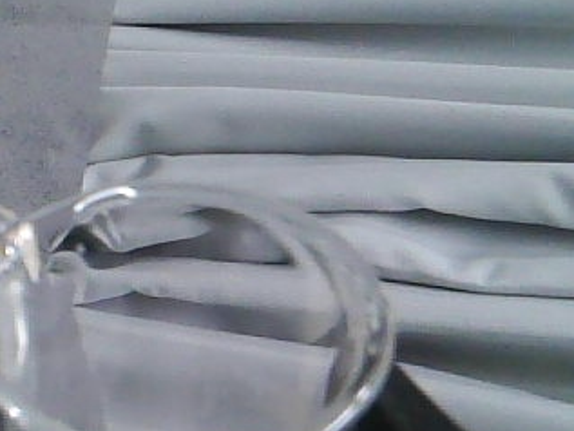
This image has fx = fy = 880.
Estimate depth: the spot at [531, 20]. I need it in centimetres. 69.7 centimetres
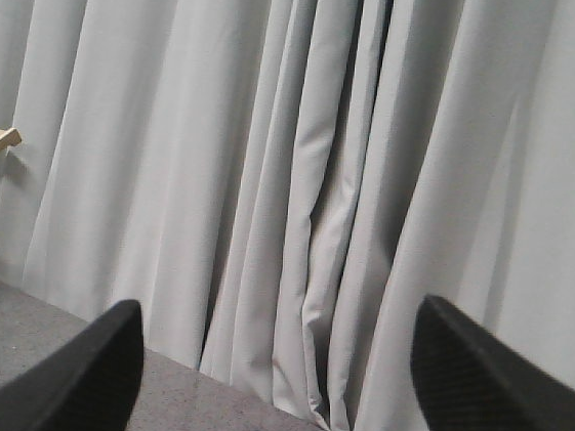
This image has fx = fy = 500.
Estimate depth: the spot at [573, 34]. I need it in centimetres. 53.9 centimetres
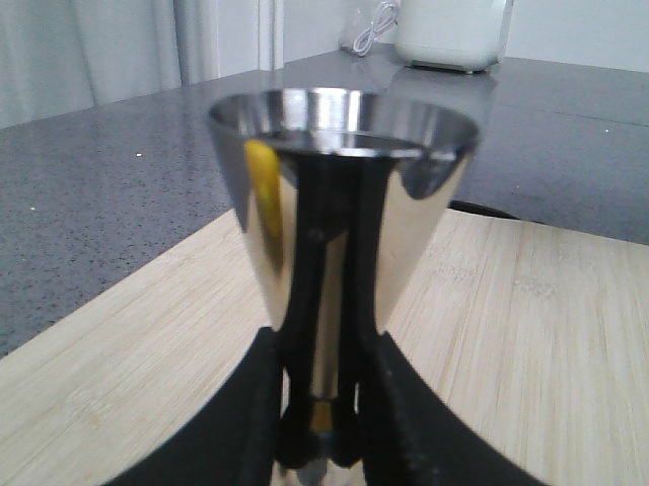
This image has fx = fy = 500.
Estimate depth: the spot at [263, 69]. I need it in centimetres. 90.1 centimetres
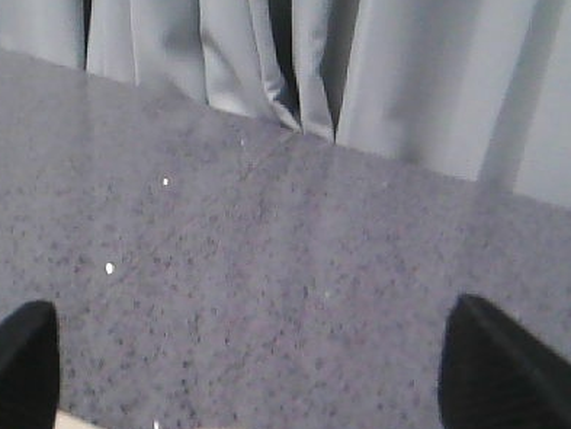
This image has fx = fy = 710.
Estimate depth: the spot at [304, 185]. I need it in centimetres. 45.9 centimetres
